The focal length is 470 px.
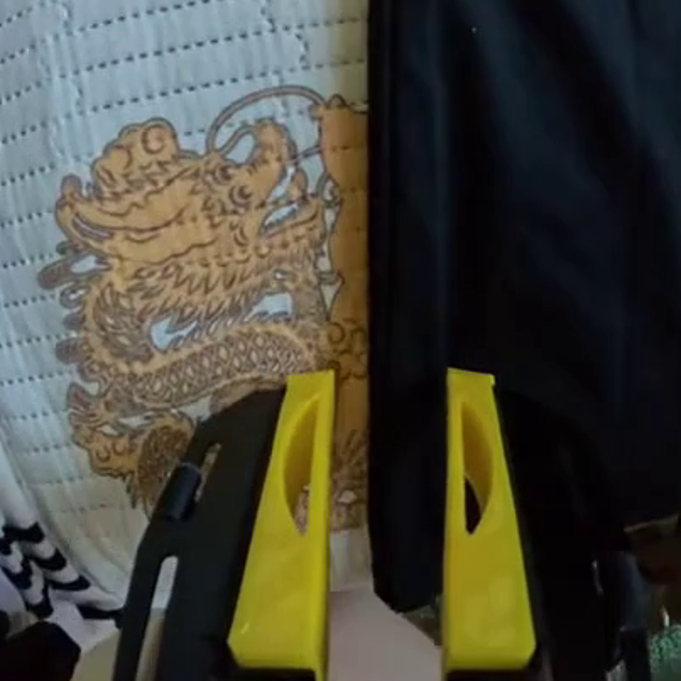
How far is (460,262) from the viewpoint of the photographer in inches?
12.40

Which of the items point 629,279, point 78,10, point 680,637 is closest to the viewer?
point 78,10

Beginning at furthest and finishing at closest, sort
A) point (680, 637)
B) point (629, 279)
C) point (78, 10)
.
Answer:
point (680, 637)
point (629, 279)
point (78, 10)

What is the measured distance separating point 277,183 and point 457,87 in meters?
0.13

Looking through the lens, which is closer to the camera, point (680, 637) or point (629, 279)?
point (629, 279)

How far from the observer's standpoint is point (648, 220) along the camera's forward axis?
0.30 m

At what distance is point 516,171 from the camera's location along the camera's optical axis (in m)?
0.29

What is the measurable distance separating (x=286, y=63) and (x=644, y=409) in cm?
39.4

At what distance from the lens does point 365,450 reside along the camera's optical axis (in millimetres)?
369

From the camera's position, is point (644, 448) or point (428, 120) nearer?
point (428, 120)

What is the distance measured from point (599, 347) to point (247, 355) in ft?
0.88

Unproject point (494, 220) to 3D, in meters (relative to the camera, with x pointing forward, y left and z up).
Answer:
(0.304, -0.103, 0.082)

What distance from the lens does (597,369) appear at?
345 mm

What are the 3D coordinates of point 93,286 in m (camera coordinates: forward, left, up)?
(0.293, 0.164, 0.037)

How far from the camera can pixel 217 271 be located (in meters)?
0.31

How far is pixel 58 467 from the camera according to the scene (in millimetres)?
328

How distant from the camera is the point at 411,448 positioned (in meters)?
0.35

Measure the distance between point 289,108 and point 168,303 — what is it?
0.15 metres

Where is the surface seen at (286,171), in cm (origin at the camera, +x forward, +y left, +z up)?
(29.5, 3.6, 10.8)

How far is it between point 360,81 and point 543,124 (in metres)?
0.12

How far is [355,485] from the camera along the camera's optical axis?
377 millimetres

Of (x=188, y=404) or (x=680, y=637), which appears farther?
(x=680, y=637)

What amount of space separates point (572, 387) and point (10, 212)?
17.12 inches
